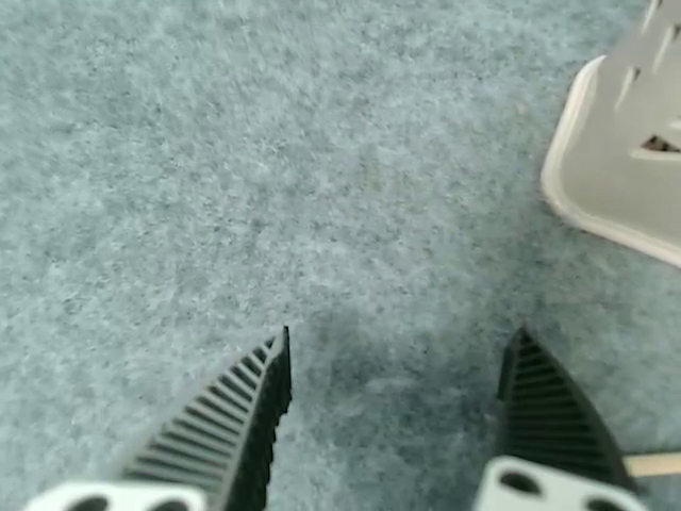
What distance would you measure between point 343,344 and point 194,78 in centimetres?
9.4

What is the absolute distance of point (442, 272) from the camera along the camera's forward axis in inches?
5.43

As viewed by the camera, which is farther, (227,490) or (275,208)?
(275,208)

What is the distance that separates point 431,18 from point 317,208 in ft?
0.244

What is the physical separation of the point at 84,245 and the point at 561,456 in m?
0.127

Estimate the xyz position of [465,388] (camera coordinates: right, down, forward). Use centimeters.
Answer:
(3.6, 3.7, 13.1)

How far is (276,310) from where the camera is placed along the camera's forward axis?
5.28 inches

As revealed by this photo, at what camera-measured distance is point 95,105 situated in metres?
0.150

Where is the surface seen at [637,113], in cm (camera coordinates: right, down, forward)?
(6.9, -3.1, 10.9)

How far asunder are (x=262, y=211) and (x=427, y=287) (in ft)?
0.171

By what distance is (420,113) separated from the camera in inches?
5.90

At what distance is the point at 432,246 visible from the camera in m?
0.140

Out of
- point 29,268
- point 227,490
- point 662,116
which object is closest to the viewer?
point 227,490

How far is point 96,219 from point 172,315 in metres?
0.037

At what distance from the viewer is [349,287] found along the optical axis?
0.136 m

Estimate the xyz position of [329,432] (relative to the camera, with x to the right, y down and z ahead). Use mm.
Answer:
(-1, 47, 127)

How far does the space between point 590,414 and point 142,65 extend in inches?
5.96

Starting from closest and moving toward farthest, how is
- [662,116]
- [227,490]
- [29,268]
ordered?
[227,490], [662,116], [29,268]

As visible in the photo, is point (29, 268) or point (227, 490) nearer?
point (227, 490)

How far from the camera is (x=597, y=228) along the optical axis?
13.9 cm

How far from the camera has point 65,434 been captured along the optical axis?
124mm

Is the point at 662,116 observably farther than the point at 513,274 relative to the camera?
No

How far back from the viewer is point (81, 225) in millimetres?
140
